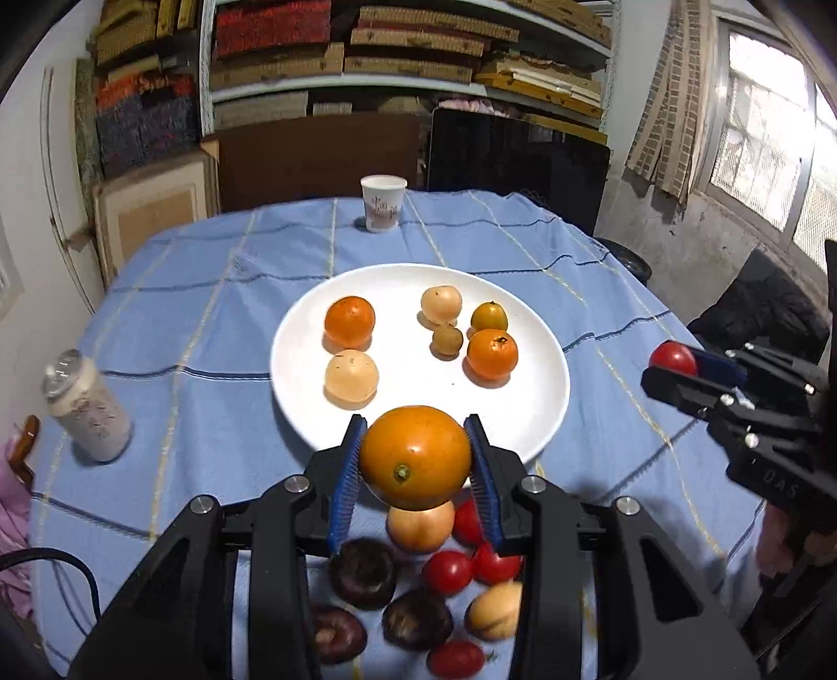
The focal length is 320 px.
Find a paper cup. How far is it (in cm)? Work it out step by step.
Pixel: (383, 210)
Endpoints: (363, 203), (402, 203)
Size in pixels = 402 − 363 = 39 px
Real size ≈ 6.0 cm
Depth = focal length × real size / size in pixels = 320 × 6.0 / 39 = 49.2 cm
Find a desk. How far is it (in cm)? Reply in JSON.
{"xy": [602, 293], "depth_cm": 42.9}
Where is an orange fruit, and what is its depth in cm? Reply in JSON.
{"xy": [415, 458], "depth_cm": 8.7}
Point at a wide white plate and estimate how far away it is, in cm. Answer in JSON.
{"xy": [523, 408], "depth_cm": 26.0}
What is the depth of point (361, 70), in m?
0.890
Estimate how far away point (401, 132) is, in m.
1.102
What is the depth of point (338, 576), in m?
0.148
